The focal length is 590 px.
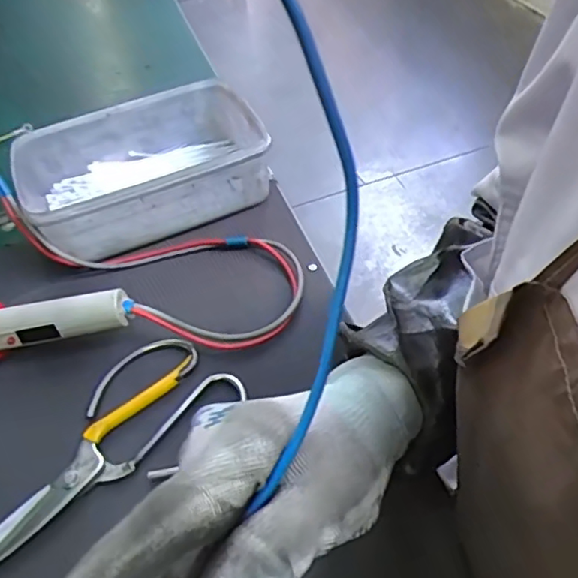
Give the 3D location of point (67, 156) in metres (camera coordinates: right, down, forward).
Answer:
(-0.226, -0.135, 0.602)

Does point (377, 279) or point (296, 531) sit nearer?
point (296, 531)

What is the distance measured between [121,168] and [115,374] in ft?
0.88

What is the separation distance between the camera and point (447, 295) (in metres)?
0.33

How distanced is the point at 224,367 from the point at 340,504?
0.24 m

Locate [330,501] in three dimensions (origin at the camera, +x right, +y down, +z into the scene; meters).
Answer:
(0.015, 0.076, 0.209)

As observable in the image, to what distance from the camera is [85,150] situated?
610 mm

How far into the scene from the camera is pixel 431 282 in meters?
0.34

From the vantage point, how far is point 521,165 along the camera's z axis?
0.855 ft

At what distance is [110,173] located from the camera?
2.027 ft

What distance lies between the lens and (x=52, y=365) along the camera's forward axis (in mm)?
465

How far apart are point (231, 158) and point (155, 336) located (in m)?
0.17

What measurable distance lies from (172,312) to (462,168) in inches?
54.79

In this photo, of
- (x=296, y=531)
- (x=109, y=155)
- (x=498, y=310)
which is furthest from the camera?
(x=109, y=155)

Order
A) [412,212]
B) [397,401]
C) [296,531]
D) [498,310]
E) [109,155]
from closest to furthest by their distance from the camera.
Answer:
[296,531]
[498,310]
[397,401]
[109,155]
[412,212]

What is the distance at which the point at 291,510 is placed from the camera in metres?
0.21

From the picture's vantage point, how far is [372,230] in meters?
1.60

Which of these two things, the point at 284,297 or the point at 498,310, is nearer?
the point at 498,310

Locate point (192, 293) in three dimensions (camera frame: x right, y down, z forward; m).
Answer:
(-0.086, 0.004, 0.523)

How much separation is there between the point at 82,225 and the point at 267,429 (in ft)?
1.15

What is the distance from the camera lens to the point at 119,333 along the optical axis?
0.46m

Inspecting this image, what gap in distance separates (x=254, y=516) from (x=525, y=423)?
3.94 inches

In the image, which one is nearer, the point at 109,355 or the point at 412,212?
the point at 109,355
